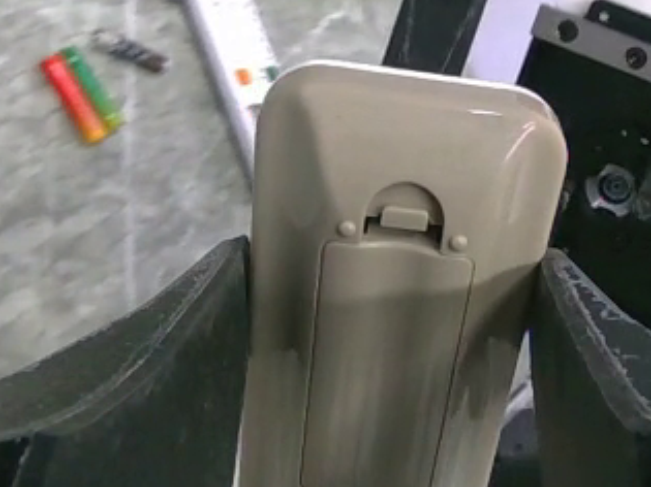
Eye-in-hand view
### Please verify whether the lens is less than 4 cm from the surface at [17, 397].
no

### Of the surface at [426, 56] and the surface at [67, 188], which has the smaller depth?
surface at [426, 56]

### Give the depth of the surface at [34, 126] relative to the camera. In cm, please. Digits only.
37.1

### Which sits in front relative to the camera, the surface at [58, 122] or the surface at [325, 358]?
surface at [325, 358]

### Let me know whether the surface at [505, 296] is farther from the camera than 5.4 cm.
yes

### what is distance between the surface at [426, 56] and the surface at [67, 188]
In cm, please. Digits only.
22.5

